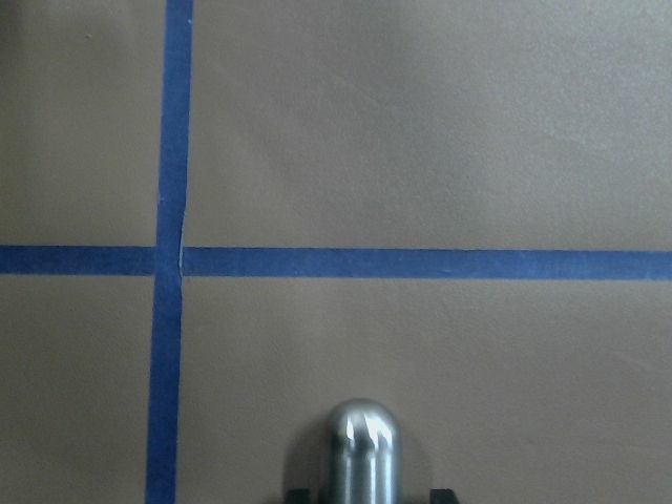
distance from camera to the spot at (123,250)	16.3 centimetres
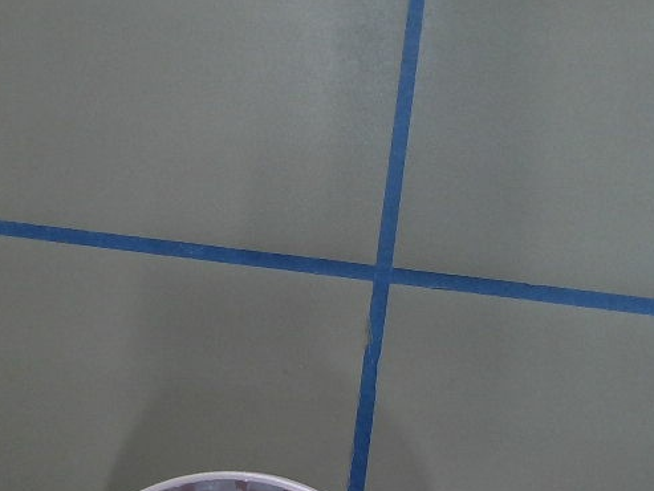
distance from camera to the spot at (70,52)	41.9 centimetres
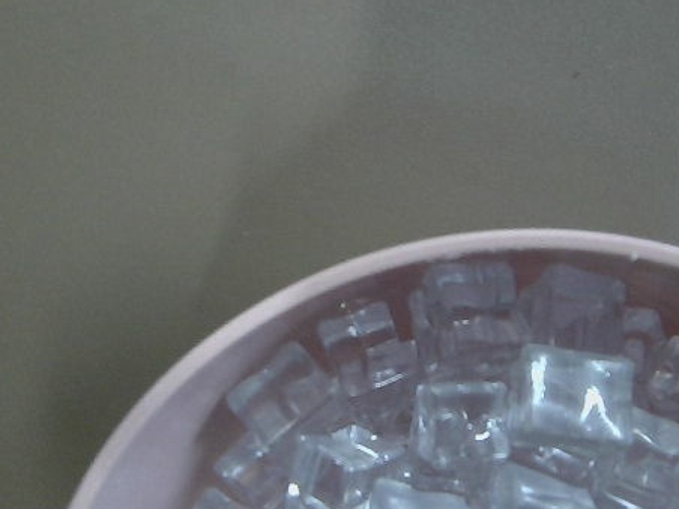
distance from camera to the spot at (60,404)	24.4 centimetres
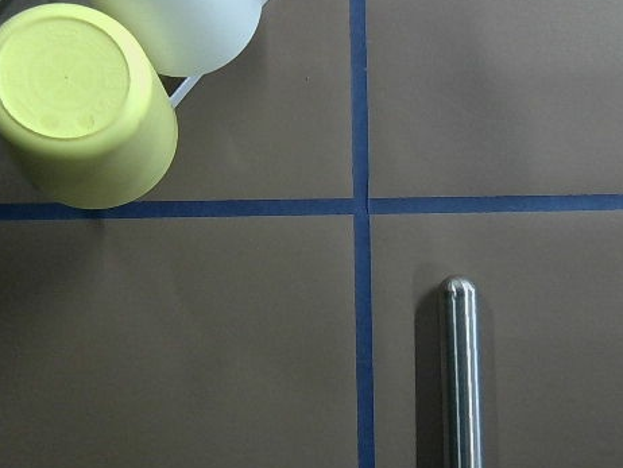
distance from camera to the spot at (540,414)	37.3 centimetres
